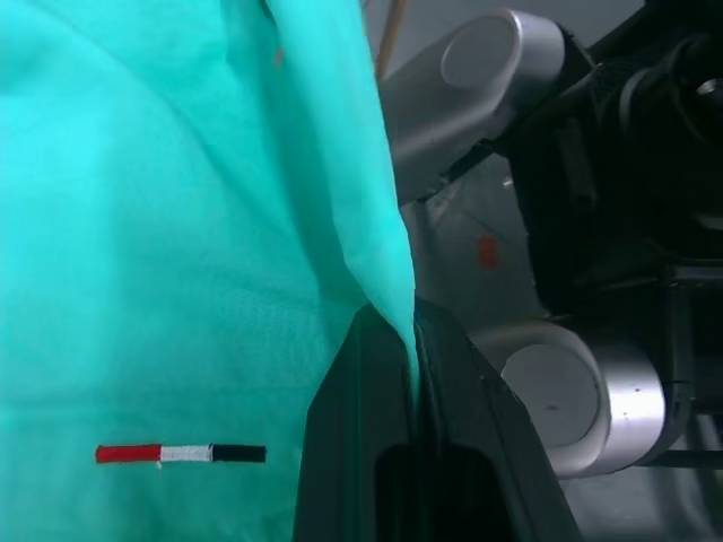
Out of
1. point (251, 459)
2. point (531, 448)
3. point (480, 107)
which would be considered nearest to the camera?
point (531, 448)

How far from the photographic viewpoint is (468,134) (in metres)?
0.34

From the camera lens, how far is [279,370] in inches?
3.93

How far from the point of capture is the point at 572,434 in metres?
0.26

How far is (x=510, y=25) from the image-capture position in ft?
1.02

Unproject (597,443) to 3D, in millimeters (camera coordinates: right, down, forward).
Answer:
(135, 97, 251)

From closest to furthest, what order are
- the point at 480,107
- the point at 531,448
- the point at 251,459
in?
the point at 531,448 < the point at 251,459 < the point at 480,107

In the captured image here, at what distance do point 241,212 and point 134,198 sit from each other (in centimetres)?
2.9

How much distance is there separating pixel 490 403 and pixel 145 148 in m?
0.10

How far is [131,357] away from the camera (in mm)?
105

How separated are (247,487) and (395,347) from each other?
49 millimetres

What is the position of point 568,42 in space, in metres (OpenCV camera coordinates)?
(0.157, -0.174, 0.331)

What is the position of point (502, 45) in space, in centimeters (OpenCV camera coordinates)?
(10.0, -16.1, 31.2)

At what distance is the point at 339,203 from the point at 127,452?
73 mm

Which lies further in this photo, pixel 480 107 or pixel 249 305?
pixel 480 107

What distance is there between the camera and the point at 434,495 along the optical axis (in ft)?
0.21

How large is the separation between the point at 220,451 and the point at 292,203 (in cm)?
5.8

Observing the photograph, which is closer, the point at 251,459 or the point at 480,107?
the point at 251,459

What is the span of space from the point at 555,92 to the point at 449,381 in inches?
13.24

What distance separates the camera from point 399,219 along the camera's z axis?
76 millimetres

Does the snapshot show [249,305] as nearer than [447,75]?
Yes

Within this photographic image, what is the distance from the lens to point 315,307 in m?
0.10

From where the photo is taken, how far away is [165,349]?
0.344 ft
